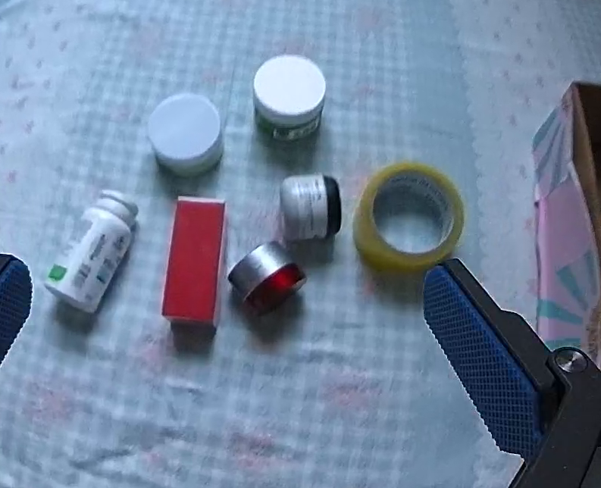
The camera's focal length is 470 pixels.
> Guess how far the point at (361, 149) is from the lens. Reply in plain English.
Estimated at 44.9cm.
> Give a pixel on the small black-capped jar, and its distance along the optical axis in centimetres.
(311, 207), 37.9cm
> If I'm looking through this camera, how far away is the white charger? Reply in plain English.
I don't see any white charger in this image.
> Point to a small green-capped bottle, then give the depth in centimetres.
I can't answer that: there isn't a small green-capped bottle in the photo.
